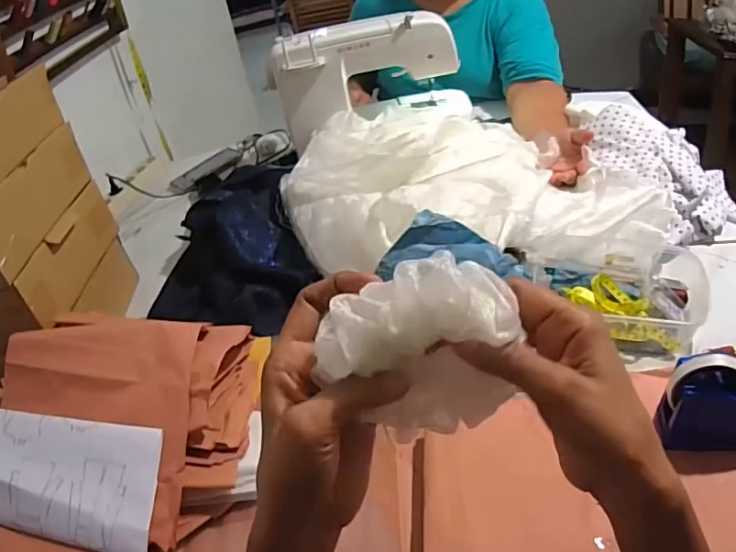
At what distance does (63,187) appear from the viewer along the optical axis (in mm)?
713

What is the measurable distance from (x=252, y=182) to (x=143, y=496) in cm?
56.6

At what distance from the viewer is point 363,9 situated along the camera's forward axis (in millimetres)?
1168

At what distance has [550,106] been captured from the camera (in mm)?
977

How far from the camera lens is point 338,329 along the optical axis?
10.18 inches

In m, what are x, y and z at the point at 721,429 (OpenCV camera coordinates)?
(0.340, 0.137, 0.450)

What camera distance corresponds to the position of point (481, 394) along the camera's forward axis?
28.3cm

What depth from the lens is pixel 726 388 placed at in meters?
0.443

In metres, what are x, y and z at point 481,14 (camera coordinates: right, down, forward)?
(0.222, -0.568, 1.098)

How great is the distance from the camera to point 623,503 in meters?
0.244

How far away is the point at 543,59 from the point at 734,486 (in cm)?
89.9

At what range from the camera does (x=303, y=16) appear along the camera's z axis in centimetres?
337.6

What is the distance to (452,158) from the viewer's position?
742mm

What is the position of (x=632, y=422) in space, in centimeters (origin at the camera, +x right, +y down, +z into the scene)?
(12.0, 6.4, 23.0)
